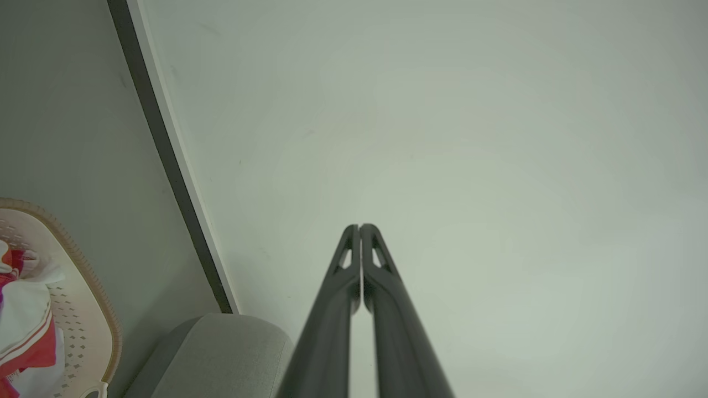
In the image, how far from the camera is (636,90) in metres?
0.55

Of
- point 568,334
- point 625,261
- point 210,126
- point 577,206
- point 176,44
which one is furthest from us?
point 568,334

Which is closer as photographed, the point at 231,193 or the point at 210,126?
the point at 210,126

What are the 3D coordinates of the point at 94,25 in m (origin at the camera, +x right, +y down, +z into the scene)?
(-0.489, -0.349, 0.475)

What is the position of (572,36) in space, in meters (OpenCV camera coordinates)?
(0.427, -0.339, 0.504)

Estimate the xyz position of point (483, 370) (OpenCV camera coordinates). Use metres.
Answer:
(0.551, 0.683, 1.126)

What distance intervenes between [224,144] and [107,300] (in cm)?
40.5

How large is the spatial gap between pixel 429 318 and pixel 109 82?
3.567ft

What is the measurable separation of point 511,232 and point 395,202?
0.35 m

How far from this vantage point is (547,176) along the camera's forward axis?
25.97 inches

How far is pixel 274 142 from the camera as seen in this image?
642mm

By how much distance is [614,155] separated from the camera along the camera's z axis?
62.3cm

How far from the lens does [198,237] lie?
79.3 centimetres

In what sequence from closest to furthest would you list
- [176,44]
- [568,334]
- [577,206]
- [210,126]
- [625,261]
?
[176,44]
[210,126]
[577,206]
[625,261]
[568,334]

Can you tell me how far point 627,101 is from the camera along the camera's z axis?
1.835 feet

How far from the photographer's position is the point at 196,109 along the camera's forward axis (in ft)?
1.99

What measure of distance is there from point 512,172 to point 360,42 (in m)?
0.47

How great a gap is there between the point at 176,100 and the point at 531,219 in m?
0.94

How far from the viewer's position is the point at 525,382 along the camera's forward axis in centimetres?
117.4

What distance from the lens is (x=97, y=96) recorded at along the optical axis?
493 millimetres

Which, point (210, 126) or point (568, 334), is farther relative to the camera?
point (568, 334)

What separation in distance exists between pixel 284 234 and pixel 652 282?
1187mm
